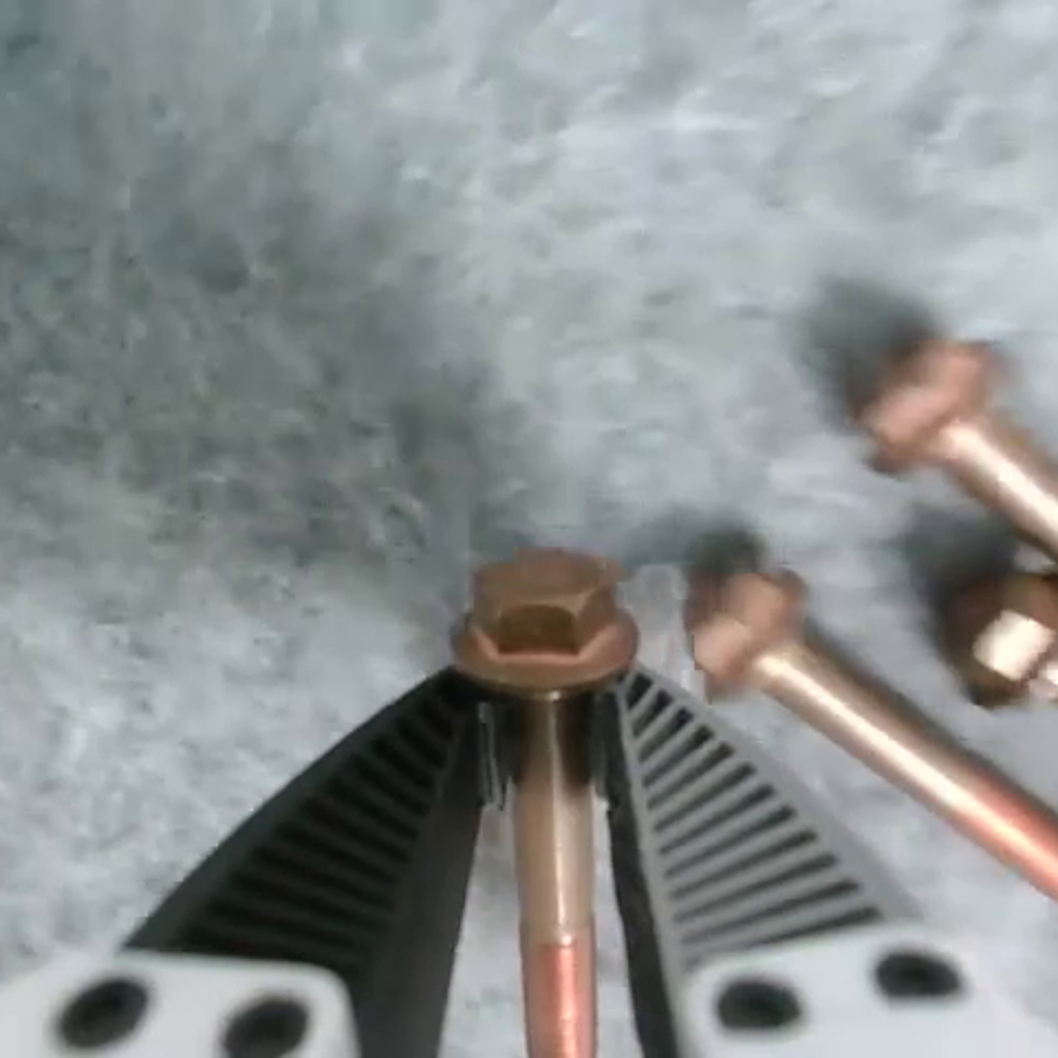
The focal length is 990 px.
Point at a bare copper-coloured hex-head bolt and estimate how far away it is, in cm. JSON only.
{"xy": [750, 649], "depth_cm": 13.6}
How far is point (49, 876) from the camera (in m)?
0.159
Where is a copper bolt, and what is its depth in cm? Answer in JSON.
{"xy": [931, 417], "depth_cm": 12.8}
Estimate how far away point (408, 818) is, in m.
0.101
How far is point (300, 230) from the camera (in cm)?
14.0
